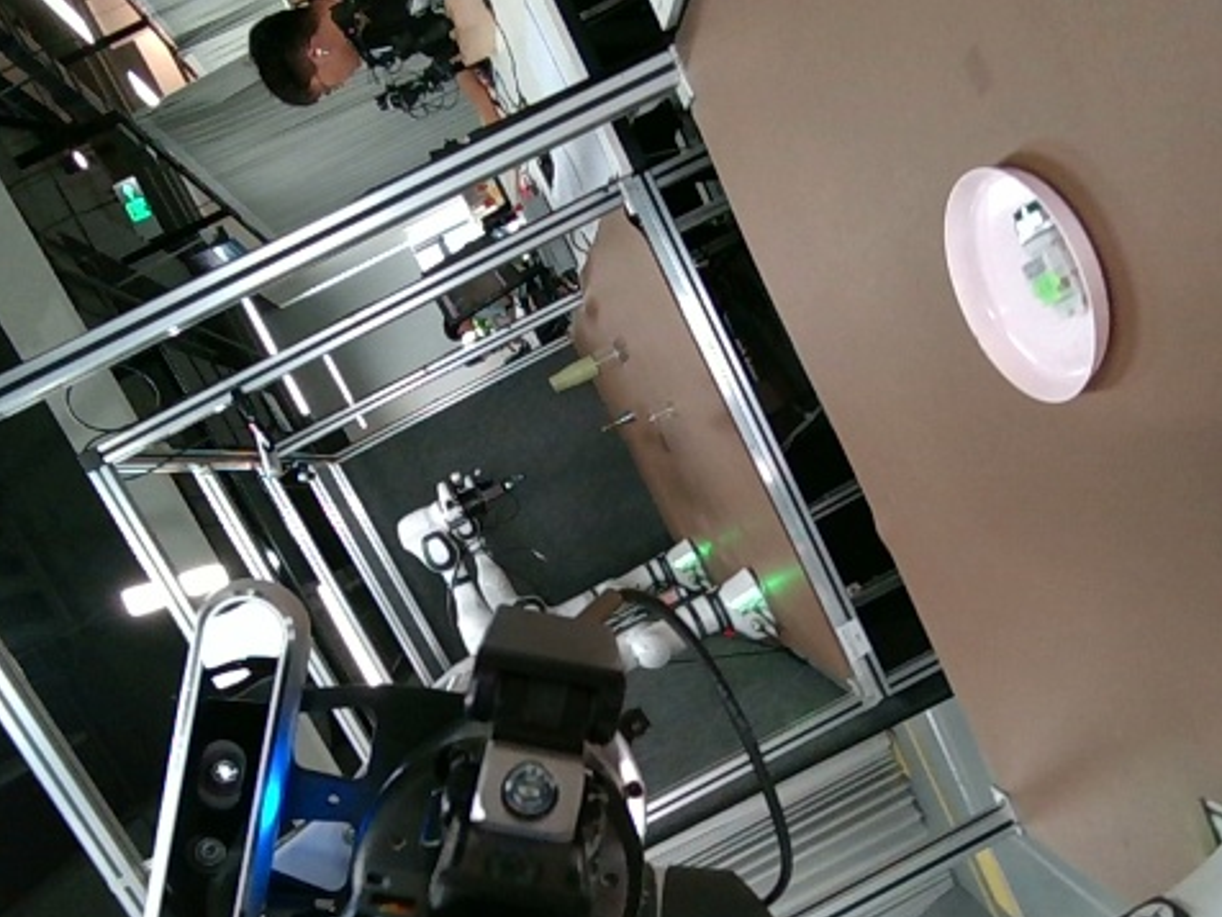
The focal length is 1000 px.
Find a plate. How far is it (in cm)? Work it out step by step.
Pixel: (1023, 263)
Endpoints: (973, 170), (1082, 388)
Size in the image = sqrt((1082 - 973)^2 + (388 - 170)^2) = 244 px
True size ≈ 18.5 cm
Distance = focal length * true size / size in the image = 1000 * 18.5 / 244 = 75.8 cm
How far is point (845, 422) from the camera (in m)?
1.382
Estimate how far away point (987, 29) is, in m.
0.668
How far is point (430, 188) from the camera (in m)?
1.319
